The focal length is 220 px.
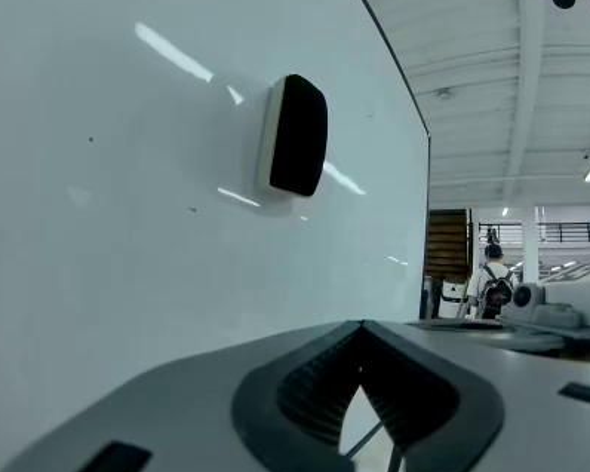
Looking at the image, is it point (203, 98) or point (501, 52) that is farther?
point (501, 52)

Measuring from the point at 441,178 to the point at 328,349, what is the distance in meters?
3.434

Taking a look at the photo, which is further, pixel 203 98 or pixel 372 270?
pixel 372 270

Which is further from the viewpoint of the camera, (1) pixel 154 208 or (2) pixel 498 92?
(2) pixel 498 92

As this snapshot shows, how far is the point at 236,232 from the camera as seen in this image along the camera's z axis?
0.658 ft

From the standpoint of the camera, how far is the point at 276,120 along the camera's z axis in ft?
0.635

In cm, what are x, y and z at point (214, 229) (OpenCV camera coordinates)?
(-6.6, -0.5, 18.7)

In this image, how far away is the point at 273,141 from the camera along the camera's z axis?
193 mm

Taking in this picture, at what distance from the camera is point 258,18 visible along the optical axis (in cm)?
18.2

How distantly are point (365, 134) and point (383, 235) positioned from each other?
0.636 feet

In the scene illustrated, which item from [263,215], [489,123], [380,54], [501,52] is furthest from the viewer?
[489,123]

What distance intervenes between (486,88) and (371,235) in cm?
202.2

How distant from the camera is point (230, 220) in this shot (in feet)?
0.643

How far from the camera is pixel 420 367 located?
0.062 m

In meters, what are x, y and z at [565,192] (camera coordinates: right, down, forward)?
(3.784, -0.566, 1.661)

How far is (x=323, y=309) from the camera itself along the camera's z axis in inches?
11.24

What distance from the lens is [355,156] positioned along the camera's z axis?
326 millimetres

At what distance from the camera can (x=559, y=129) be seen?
3.380 ft

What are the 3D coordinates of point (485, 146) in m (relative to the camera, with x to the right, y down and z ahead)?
(2.058, -1.002, 1.758)

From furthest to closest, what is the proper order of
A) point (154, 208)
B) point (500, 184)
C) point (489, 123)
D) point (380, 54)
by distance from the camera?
1. point (500, 184)
2. point (489, 123)
3. point (380, 54)
4. point (154, 208)

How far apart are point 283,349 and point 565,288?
190mm

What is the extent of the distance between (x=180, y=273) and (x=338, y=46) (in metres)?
0.364

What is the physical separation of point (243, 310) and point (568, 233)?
5.085 m
